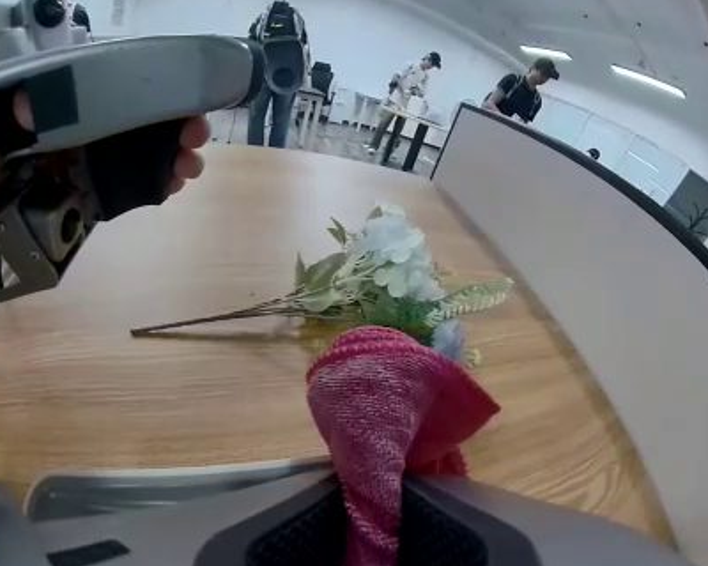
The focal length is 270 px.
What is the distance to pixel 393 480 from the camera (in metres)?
0.076

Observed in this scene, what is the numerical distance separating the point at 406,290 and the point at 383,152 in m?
4.257

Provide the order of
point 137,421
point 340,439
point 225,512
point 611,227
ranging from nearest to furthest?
1. point 225,512
2. point 340,439
3. point 137,421
4. point 611,227

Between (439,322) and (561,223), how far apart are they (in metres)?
0.383

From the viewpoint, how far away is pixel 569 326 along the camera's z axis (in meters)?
0.371

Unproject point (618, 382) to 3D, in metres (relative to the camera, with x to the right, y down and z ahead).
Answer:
(0.398, 0.130, 0.272)

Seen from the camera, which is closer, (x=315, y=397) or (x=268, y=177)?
(x=315, y=397)

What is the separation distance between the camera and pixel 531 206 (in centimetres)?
46.8

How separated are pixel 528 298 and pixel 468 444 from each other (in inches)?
13.10

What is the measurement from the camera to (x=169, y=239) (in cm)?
31.5

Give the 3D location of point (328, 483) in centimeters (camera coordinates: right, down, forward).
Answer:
(-1.0, 6.9, 7.7)

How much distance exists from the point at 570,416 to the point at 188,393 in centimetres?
41.3

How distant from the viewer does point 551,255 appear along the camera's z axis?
42.2 centimetres

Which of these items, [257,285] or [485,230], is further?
[485,230]

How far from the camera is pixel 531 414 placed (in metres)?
0.234

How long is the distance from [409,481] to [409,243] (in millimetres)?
172

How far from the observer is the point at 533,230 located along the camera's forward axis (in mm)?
463

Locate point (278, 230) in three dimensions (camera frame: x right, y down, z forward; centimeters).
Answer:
(-10.5, -7.5, 37.8)

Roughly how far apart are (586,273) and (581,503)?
1.145 feet

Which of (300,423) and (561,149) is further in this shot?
(561,149)

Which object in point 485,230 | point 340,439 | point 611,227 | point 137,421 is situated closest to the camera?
point 340,439

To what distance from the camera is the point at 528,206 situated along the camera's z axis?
47.8 centimetres

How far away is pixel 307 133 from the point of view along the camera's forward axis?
153.89 inches
